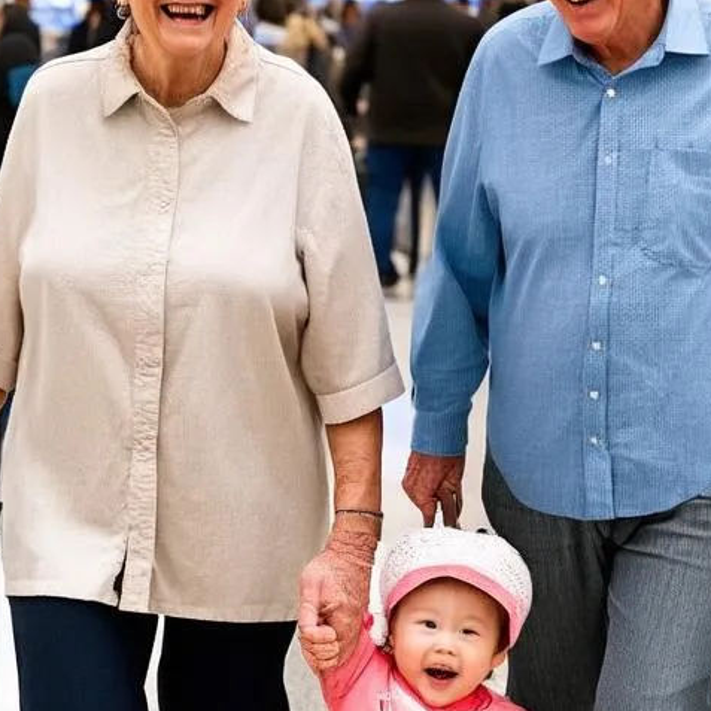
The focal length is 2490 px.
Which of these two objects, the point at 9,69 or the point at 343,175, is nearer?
the point at 343,175

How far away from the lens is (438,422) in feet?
11.6

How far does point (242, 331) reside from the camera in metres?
3.08

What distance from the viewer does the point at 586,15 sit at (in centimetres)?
325

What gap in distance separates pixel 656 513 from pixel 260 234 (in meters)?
0.68

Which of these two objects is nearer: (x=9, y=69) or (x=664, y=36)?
(x=664, y=36)

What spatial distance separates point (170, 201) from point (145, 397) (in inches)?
9.6

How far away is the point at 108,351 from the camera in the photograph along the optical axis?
10.1 feet

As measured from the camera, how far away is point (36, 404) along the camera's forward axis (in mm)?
3135

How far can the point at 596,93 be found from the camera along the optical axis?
3344 mm

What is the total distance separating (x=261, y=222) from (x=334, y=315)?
149mm

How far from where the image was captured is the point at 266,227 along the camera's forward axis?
310 centimetres

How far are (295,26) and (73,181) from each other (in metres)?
15.2

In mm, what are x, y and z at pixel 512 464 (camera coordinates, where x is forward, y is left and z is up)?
(3435, -216, -150)

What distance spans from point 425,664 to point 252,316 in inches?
18.9

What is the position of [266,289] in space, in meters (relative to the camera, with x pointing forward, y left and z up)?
(3.07, 0.11, 0.08)

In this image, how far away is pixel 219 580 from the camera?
3105mm

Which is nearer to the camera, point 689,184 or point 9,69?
point 689,184

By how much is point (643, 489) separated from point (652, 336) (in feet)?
0.67

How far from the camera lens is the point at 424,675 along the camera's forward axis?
3076 millimetres

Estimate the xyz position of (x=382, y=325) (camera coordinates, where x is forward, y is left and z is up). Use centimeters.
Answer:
(318, -3, 4)
